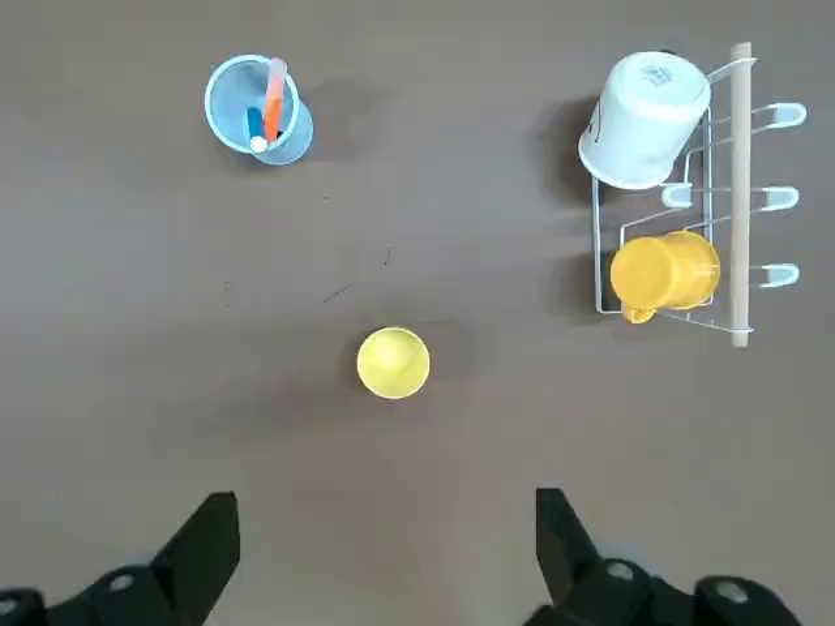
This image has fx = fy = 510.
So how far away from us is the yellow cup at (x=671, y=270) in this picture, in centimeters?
around 43.6 centimeters
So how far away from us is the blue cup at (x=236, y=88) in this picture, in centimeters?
around 49.9 centimeters
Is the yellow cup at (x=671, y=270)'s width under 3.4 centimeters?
no
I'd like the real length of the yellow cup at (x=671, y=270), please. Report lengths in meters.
around 0.097 meters
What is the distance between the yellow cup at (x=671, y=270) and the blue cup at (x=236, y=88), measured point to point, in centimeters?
around 44.6 centimeters
